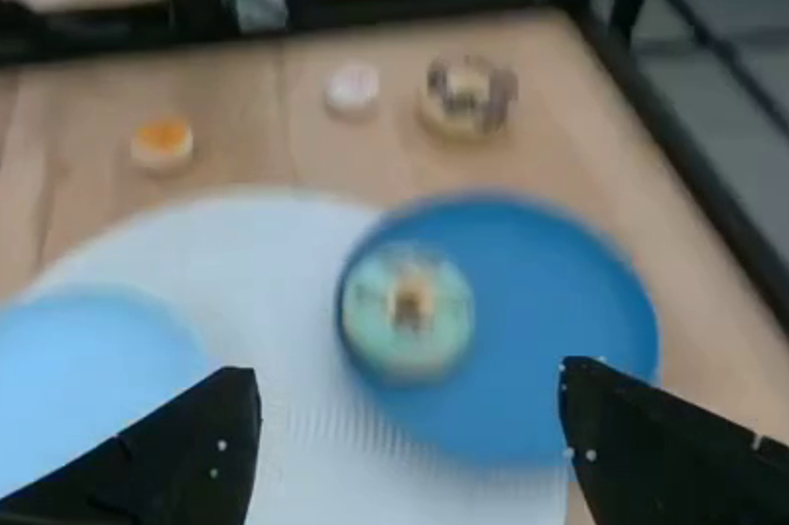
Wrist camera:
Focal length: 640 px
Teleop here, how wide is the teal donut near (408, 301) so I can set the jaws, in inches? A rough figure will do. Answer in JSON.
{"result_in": 3}

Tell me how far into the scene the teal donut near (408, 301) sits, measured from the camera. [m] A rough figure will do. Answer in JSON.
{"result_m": 0.38}

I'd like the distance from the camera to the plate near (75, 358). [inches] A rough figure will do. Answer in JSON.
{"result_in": 16}

